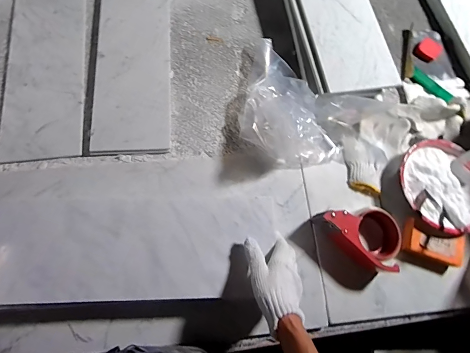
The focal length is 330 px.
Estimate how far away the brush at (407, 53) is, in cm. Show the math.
Edge pixels: (407, 29), (407, 79)
True size across the line of sight: about 11.7 cm
Size in the image = 79 - 29 = 50 px
Distance from the camera = focal length * true size / size in the image = 330 * 11.7 / 50 = 77.2 cm
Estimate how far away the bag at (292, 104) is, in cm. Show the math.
Edge pixels: (254, 56), (338, 155)
True size across the line of sight: about 25.1 cm
Size in the image = sqrt((338 - 254)^2 + (155 - 56)^2) = 130 px
Distance from the camera = focal length * true size / size in the image = 330 * 25.1 / 130 = 63.7 cm
